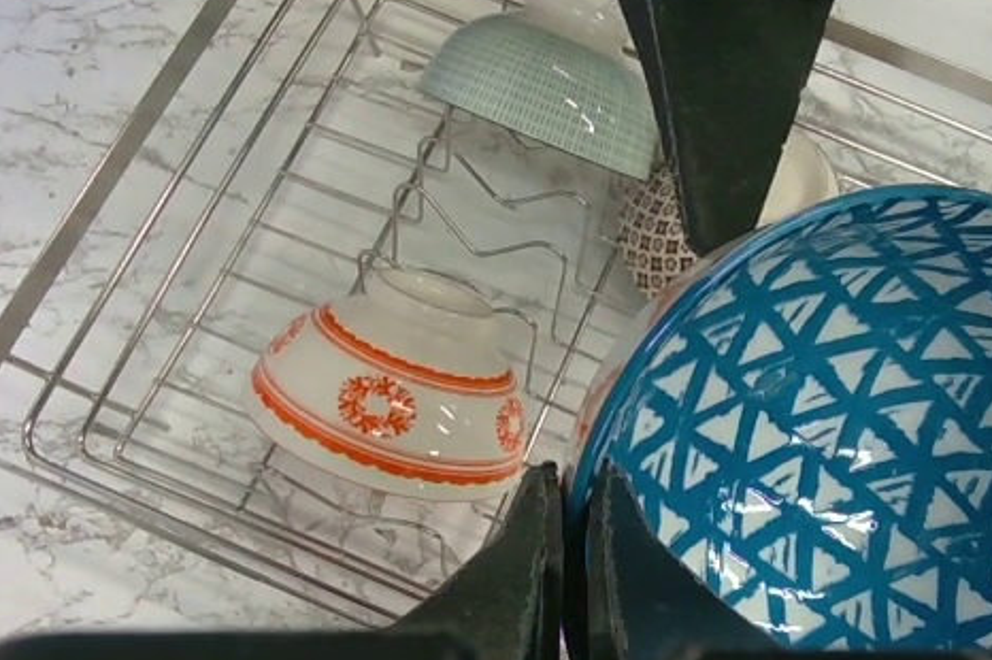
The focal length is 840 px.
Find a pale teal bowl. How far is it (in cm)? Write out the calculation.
Position in the image: (503, 69)
Opposite edges: (530, 136), (572, 38)
Span in pixels = √((572 - 530)² + (136 - 38)²) = 107 px
Actual span ≈ 4.4 cm
Depth = focal length · actual span / span in pixels = 840 · 4.4 / 107 = 34.5 cm
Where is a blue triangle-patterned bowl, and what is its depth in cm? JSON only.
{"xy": [871, 420], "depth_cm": 18.5}
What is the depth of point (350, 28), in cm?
47.1
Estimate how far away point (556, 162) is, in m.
0.457
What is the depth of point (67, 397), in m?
0.404
